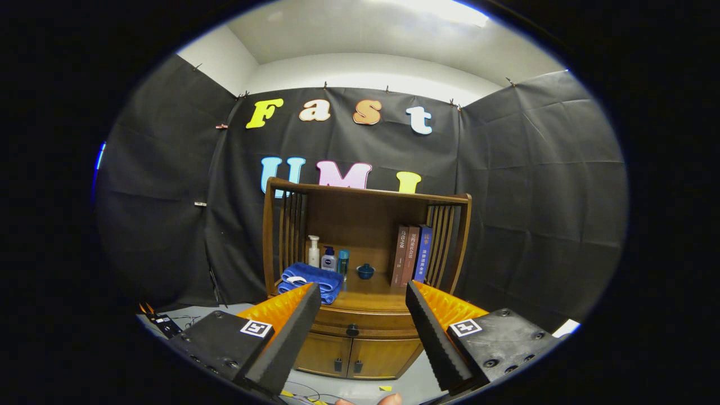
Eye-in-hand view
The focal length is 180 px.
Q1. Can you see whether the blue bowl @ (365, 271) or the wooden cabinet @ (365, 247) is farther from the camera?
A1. The wooden cabinet

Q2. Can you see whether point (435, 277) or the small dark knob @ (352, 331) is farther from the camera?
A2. Point (435, 277)

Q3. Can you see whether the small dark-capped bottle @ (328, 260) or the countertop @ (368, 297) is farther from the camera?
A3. The small dark-capped bottle

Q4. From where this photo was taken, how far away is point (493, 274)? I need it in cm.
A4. 75.0 centimeters

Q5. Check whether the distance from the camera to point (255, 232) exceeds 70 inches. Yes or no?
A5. No

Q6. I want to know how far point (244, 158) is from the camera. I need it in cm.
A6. 109.5 centimeters

